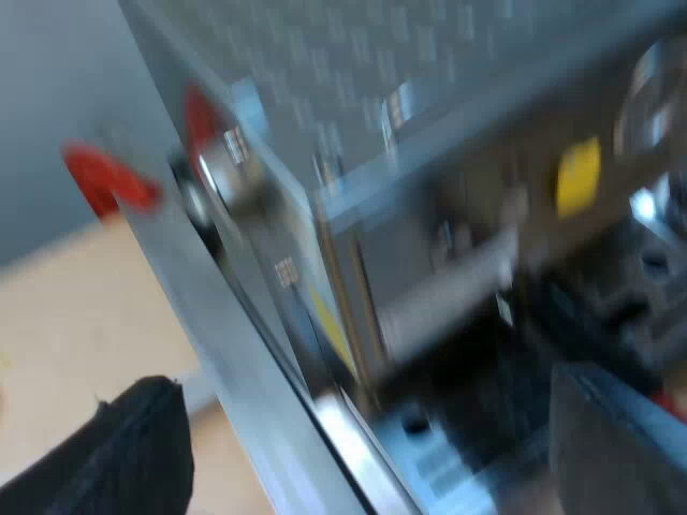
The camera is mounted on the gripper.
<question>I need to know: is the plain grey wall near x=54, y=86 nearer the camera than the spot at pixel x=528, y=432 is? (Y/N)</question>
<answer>N</answer>
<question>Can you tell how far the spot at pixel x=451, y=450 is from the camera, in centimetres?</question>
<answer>In this image, the depth of the spot at pixel x=451, y=450 is roughly 42.9 centimetres.</answer>
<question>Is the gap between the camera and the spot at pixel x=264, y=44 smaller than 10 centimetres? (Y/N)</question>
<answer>N</answer>
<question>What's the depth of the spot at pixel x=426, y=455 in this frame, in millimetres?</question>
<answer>Seen from the camera, the spot at pixel x=426, y=455 lies at a depth of 429 millimetres.</answer>
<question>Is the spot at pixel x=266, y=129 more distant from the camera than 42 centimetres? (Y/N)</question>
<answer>N</answer>
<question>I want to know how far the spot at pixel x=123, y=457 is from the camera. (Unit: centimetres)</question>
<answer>The z-distance from the camera to the spot at pixel x=123, y=457 is 9.1 centimetres.</answer>
